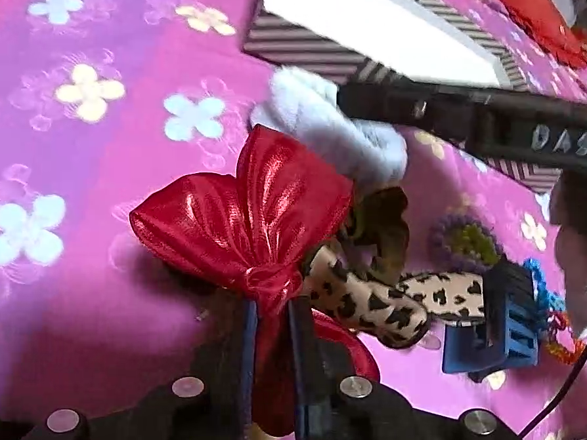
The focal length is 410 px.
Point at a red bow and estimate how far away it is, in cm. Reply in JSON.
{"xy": [241, 233], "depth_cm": 12.4}
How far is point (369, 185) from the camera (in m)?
0.197
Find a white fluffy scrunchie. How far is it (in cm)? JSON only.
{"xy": [369, 153], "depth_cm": 19.3}
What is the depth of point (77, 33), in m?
0.221
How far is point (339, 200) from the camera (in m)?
0.142
